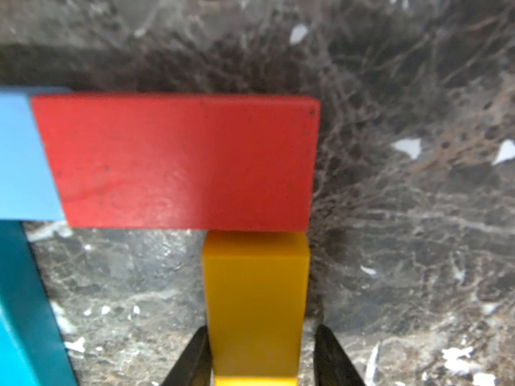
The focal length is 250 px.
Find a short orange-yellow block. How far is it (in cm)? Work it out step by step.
Position in the image: (256, 291)
Endpoints: (207, 320), (303, 320)
Apparent size = 303 − 207 = 96 px
Real size ≈ 2.8 cm
Depth = focal length × real size / apparent size = 250 × 2.8 / 96 = 7.3 cm
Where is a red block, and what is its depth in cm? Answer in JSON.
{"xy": [178, 163], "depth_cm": 5.5}
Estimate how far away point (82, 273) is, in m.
0.087
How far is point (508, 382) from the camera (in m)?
0.108
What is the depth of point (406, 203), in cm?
7.6
